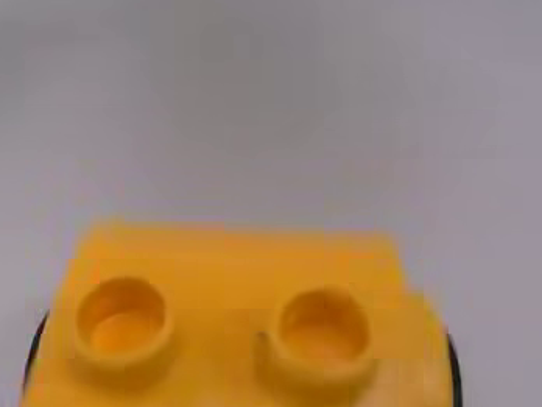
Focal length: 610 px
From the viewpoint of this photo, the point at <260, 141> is 15.7 cm away.
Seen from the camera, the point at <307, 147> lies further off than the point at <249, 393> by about 8.6 cm.
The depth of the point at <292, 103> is 16.7 cm.
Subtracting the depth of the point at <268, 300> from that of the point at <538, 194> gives 7.0 cm.
